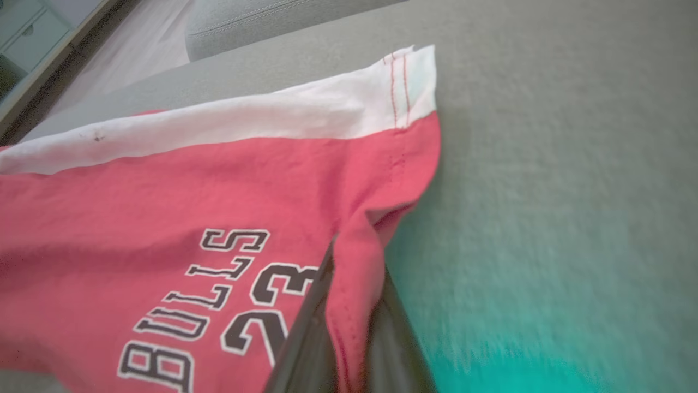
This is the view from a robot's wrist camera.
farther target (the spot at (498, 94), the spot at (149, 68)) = spot at (149, 68)
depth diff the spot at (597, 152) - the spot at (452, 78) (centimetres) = -3
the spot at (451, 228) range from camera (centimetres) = 9
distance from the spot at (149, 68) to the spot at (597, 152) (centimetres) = 179
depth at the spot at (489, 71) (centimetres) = 12
